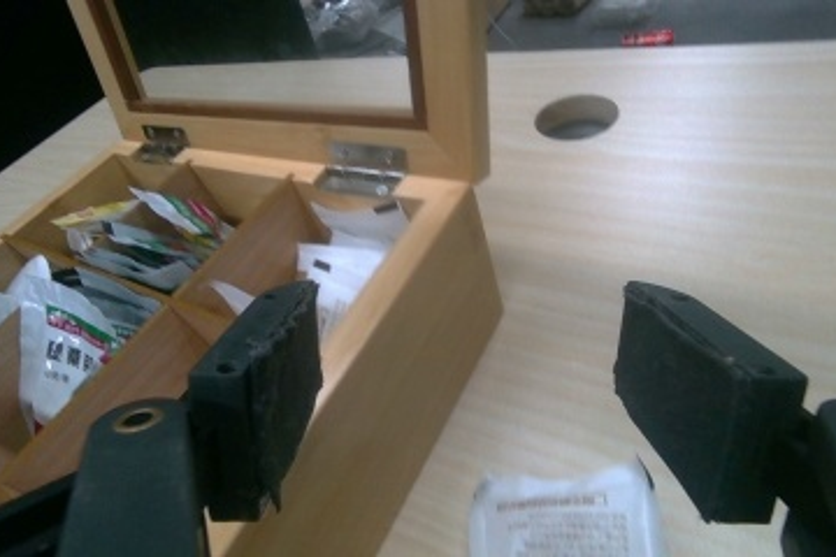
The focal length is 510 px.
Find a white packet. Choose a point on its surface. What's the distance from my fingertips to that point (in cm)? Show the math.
Where the fingertips would meet: at (461, 307), depth ≈ 11.2 cm
White packet: at (588, 516), depth ≈ 15.0 cm
Forward = object depth - fingertip depth = 15.0 - 11.2 = 3.8 cm
Right of the fingertips ≈ 4.1 cm
Down from the fingertips ≈ 6.5 cm
Total distance = sqrt(forward^2 + right^2 + down^2) = sqrt(3.8^2 + 4.1^2 + 6.5^2) = 8.6 cm
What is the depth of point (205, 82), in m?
0.52
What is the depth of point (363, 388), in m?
0.15
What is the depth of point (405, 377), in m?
0.17
